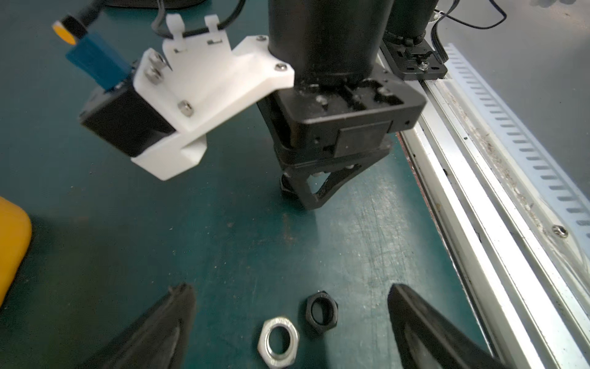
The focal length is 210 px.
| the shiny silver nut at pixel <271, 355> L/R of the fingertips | left |
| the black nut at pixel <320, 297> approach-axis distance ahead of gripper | 1 inch |
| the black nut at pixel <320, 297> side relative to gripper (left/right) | right |
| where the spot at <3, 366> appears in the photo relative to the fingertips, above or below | below |
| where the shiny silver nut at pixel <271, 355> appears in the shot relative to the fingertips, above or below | below |
